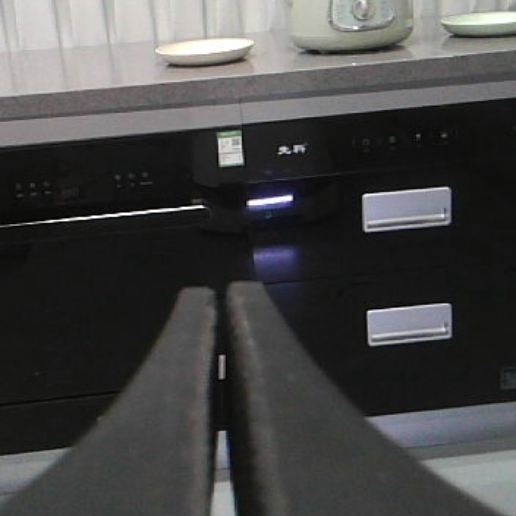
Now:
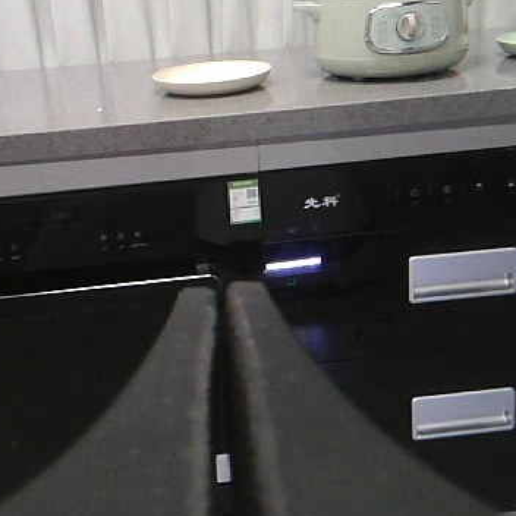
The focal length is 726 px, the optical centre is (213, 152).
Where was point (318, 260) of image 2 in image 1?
[290, 197]
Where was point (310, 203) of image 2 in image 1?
[282, 150]
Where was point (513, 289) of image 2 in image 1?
[448, 221]
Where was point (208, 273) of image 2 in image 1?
[202, 205]
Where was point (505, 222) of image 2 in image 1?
[440, 166]
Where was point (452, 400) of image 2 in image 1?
[400, 313]
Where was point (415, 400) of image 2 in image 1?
[369, 313]
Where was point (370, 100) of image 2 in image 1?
[330, 66]
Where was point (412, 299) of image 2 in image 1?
[366, 229]
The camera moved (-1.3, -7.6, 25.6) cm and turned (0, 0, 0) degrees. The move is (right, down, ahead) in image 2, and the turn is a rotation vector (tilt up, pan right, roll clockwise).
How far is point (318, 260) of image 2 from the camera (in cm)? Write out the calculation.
Match in image 1: (290, 197)
Lens distortion: small
Without the rotation = (290, 197) rotated by (0, 0, 0) degrees = (290, 197)
Shift in y = 197 - 260 = -63 px
Pixels from centre = 197 - 152 = 45 px
Depth = (focal length * move down - pixels from centre * move ahead) / shift = (726 * (-7.6) - 45 * 25.6) / (-63) = (-5517.6 - 1152) / (-63) = -6669.6 / (-63) = 105.9 cm
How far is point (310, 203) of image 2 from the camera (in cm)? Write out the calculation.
Match in image 1: (282, 150)
Lens distortion: small
Without the rotation = (282, 150) rotated by (0, 0, 0) degrees = (282, 150)
Shift in y = 150 - 203 = -53 px
Pixels from centre = 150 - 152 = -2 px
Depth = (focal length * move down - pixels from centre * move ahead) / shift = (726 * (-7.6) - (-2) * 25.6) / (-53) = (-5517.6 - (-51.2)) / (-53) = -5466.4 / (-53) = 103.1 cm
